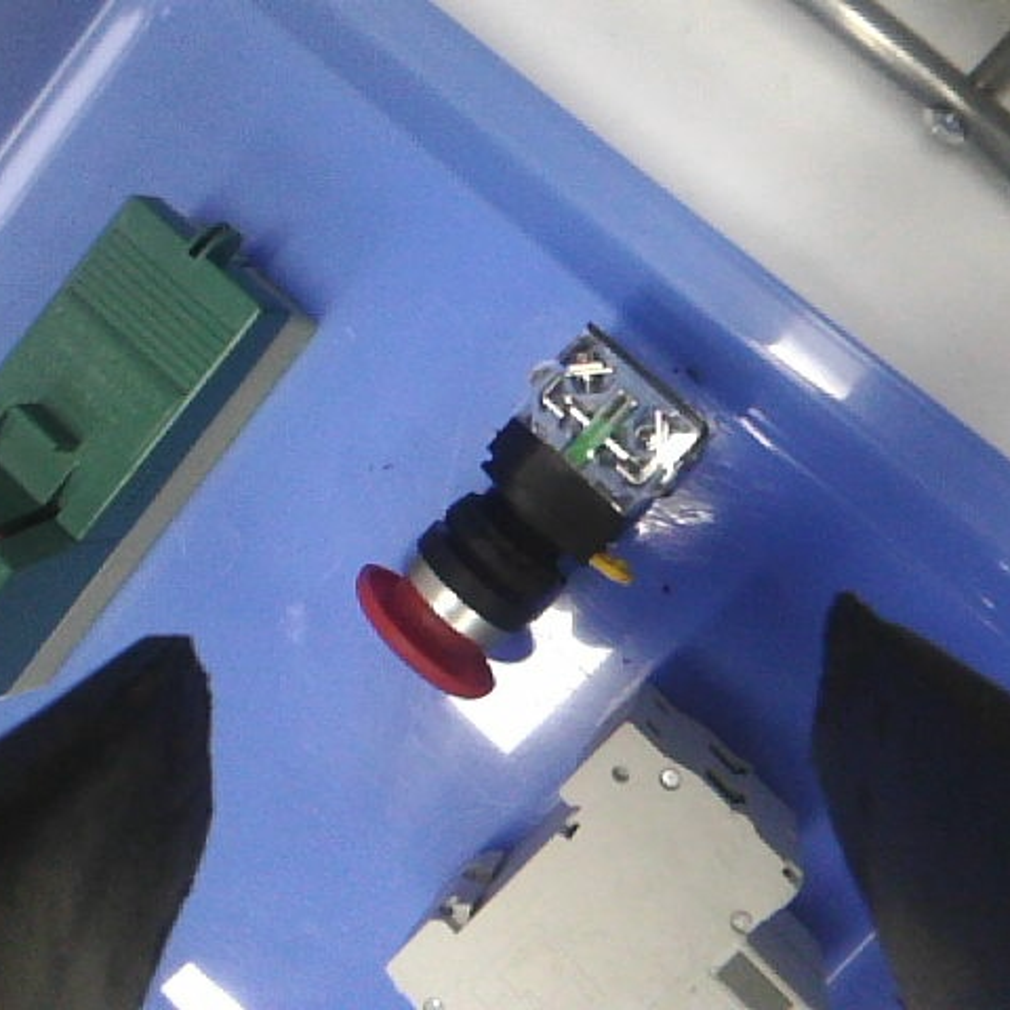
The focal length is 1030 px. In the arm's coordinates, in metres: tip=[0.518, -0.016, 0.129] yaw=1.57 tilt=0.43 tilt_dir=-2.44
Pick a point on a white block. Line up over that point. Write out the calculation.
White block: at (628, 895)
Where the gripper would land: (644, 602)
Error right in the image ≈ 0.004 m
Error up in the image ≈ -0.048 m
Image right, in the arm's axes = (cos(yaw), sin(yaw)) = (cos(1.57), sin(1.57)) = (0.001, 1.000)
Image up, in the arm's axes = (-sin(yaw), cos(yaw)) = (-1.000, 0.001)
Move = error right × image right + error up × image up = 0.004 × (0.001, 1.000) + (-0.048) × (-1.000, 0.001) = (0.048, 0.004) m
New position = tip + move = (0.518, -0.016) + (0.048, 0.004) = (0.566, -0.012) m
Length of the move = √(0.048² + 0.004²) = 0.048 m
Already lined up (within 0.02 m)? 0.048 ≥ 0.02, so no
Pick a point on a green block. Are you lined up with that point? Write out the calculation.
Green block: at (47, 495)
Where the gripper would land: (644, 602)
Error right in the image ≈ -0.122 m
Error up in the image ≈ 0.019 m
Image right, in the arm's axes = (cos(yaw), sin(yaw)) = (cos(1.57), sin(1.57)) = (0.001, 1.000)
Image up, in the arm's axes = (-sin(yaw), cos(yaw)) = (-1.000, 0.001)
Move = error right × image right + error up × image up = -0.122 × (0.001, 1.000) + 0.019 × (-1.000, 0.001) = (-0.019, -0.122) m
New position = tip + move = (0.518, -0.016) + (-0.019, -0.122) = (0.499, -0.138) m
Length of the move = √((-0.019)² + (-0.122)²) = 0.123 m
Lined up (within 0.02 m)? 0.123 ≥ 0.02, so no
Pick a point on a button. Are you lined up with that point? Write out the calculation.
Button: at (518, 539)
Where the gripper would land: (644, 602)
Error right in the image ≈ -0.022 m
Error up in the image ≈ 0.015 m
Image right, in the arm's axes = (cos(yaw), sin(yaw)) = (cos(1.57), sin(1.57)) = (0.001, 1.000)
Image up, in the arm's axes = (-sin(yaw), cos(yaw)) = (-1.000, 0.001)
Move = error right × image right + error up × image up = -0.022 × (0.001, 1.000) + 0.015 × (-1.000, 0.001) = (-0.015, -0.022) m
New position = tip + move = (0.518, -0.016) + (-0.015, -0.022) = (0.503, -0.038) m
Length of the move = √((-0.015)² + (-0.022)²) = 0.027 m
Lined up (within 0.02 m)? 0.027 ≥ 0.02, so no
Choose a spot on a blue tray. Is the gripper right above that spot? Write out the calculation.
Blue tray: at (384, 274)
Where the gripper would land: (644, 602)
Error right in the image ≈ -0.062 m
Error up in the image ≈ 0.071 m
Image right, in the arm's axes = (cos(yaw), sin(yaw)) = (cos(1.57), sin(1.57)) = (0.001, 1.000)
Image up, in the arm's axes = (-sin(yaw), cos(yaw)) = (-1.000, 0.001)
Move = error right × image right + error up × image up = -0.062 × (0.001, 1.000) + 0.071 × (-1.000, 0.001) = (-0.071, -0.062) m
New position = tip + move = (0.518, -0.016) + (-0.071, -0.062) = (0.447, -0.078) m
Length of the move = √((-0.071)² + (-0.062)²) = 0.094 m
Lined up (within 0.02 m)? 0.094 ≥ 0.02, so no
